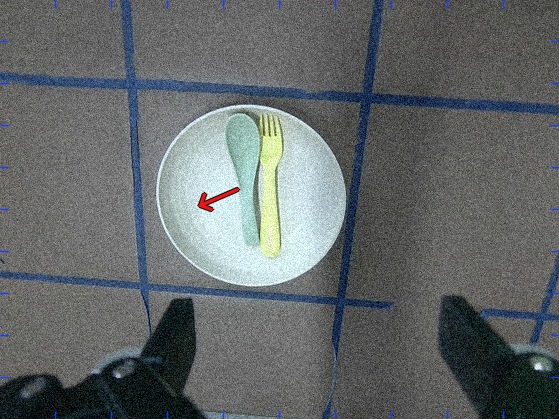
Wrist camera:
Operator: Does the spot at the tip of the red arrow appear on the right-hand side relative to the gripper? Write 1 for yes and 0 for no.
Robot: 0
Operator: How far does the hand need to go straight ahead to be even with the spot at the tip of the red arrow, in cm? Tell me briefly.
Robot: About 30.1 centimetres, forward only.
